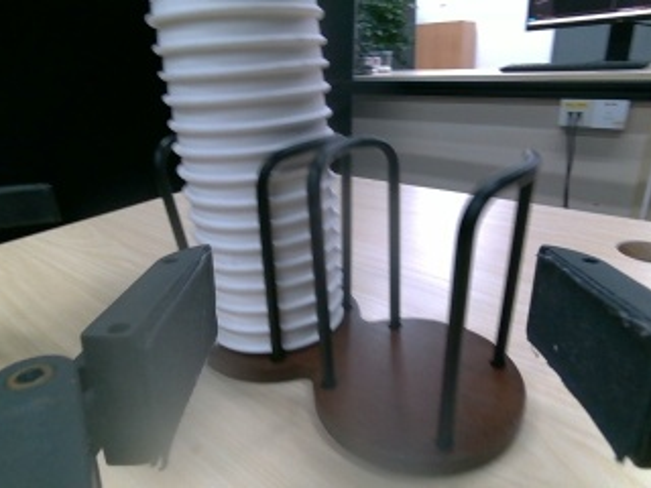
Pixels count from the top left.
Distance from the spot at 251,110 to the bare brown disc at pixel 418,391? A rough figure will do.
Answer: About 16 centimeters.
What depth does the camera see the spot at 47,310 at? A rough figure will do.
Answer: Looks like 34 centimeters.
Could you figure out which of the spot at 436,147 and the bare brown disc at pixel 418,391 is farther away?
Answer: Farther: the spot at 436,147
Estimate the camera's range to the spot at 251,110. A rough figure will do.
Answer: I'd say 21 centimeters.
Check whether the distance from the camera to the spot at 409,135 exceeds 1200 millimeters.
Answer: yes
